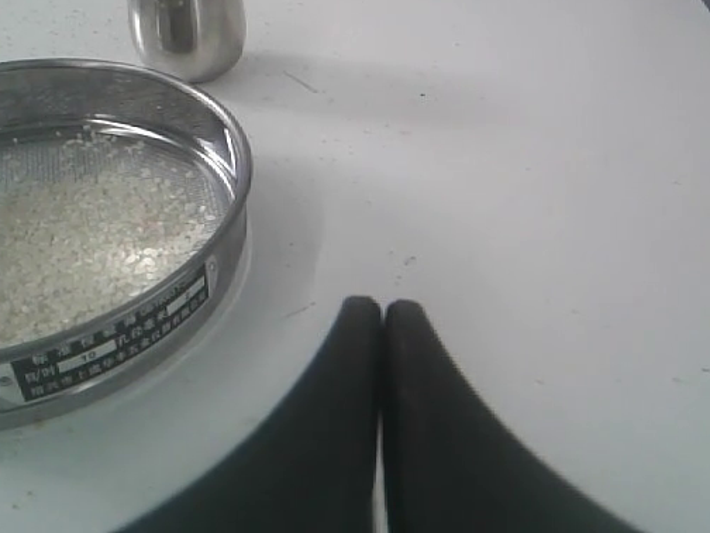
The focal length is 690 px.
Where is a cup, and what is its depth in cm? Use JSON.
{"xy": [183, 10], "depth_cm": 45.5}
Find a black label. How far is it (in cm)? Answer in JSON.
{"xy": [111, 343], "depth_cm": 28.0}
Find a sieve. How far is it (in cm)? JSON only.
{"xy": [223, 264], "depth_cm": 33.2}
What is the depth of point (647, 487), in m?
0.276
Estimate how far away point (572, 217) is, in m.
0.404
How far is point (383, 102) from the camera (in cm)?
49.5
